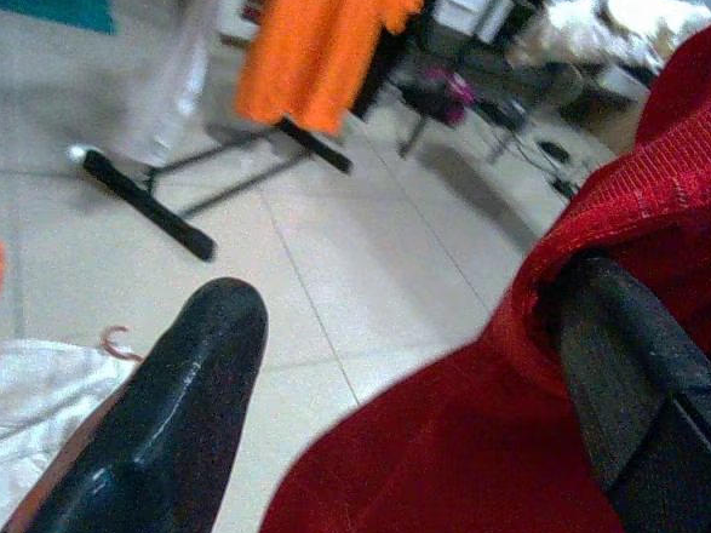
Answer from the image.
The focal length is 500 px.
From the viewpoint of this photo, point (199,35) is 84.8 cm away.
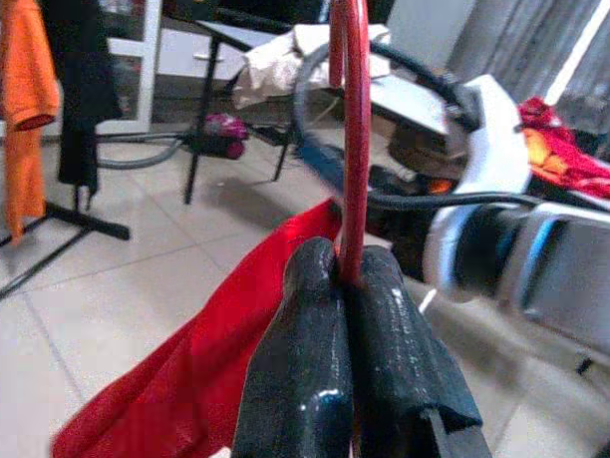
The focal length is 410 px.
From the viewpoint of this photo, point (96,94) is 95.5 cm away.
